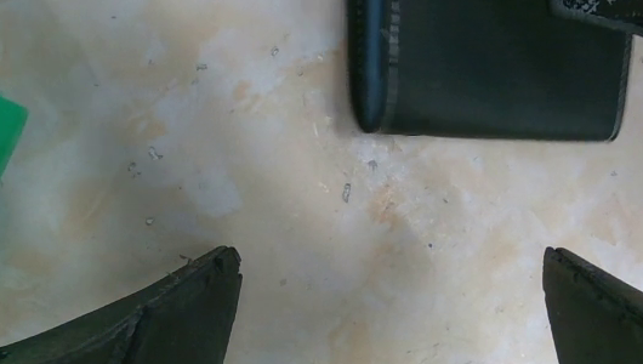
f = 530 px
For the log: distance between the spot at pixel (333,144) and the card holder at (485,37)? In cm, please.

6.1

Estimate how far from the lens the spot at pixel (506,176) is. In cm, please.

19.0

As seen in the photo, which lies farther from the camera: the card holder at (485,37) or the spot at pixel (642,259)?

spot at pixel (642,259)

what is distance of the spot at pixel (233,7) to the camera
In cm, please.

16.0

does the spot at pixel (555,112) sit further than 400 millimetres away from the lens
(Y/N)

N

